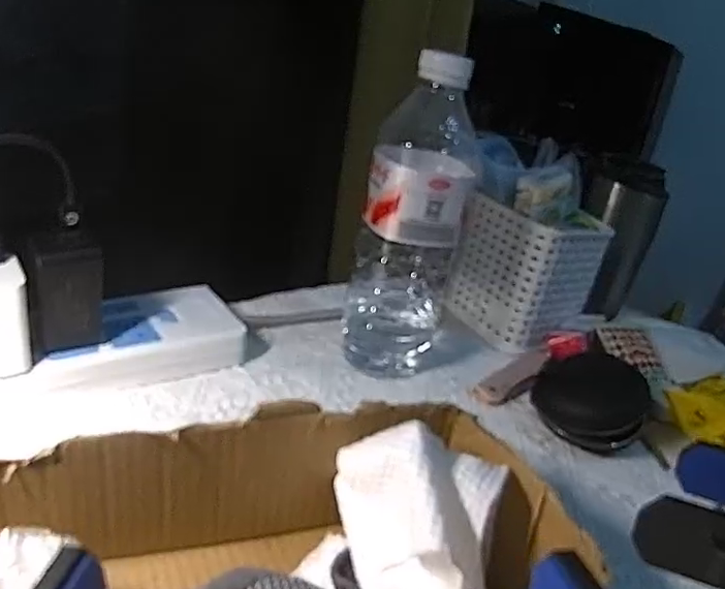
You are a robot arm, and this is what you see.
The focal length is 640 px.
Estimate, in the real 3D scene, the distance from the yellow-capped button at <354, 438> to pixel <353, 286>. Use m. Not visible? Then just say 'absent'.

absent

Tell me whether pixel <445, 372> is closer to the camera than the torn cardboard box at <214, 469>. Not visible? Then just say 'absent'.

No.

